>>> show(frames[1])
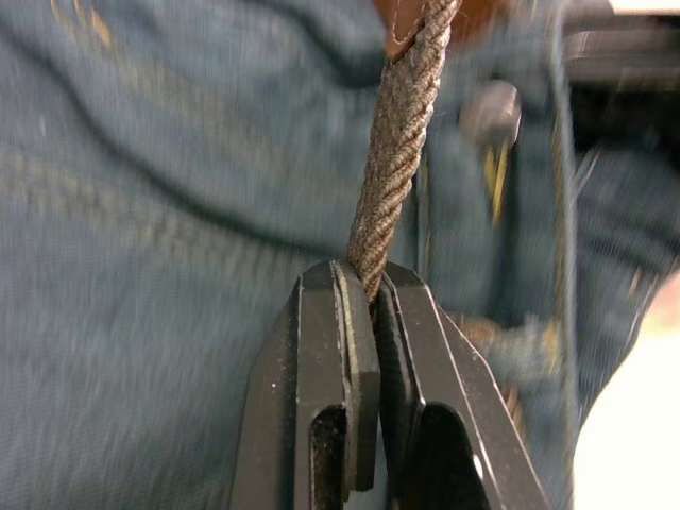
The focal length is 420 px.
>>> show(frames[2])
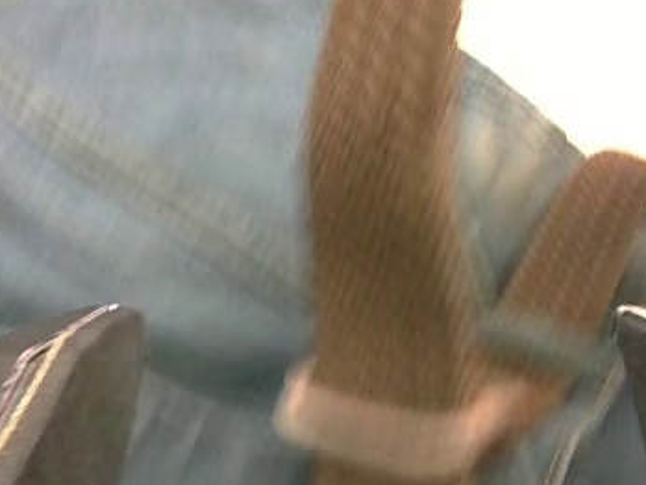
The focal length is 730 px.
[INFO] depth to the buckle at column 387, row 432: 0.124m
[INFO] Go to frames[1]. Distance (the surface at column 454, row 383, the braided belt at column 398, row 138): 0.043m
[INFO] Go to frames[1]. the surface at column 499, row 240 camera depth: 0.132m
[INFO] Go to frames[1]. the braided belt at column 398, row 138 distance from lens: 0.076m
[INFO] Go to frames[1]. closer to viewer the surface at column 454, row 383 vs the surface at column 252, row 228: The surface at column 454, row 383
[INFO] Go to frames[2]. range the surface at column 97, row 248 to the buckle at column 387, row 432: 0.107m
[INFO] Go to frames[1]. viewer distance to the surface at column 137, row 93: 0.124m
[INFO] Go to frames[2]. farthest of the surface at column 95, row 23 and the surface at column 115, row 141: The surface at column 95, row 23
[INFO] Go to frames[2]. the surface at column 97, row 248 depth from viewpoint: 0.197m
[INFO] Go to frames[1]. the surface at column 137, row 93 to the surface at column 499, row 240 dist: 0.119m
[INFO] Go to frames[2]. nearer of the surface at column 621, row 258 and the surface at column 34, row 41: The surface at column 621, row 258
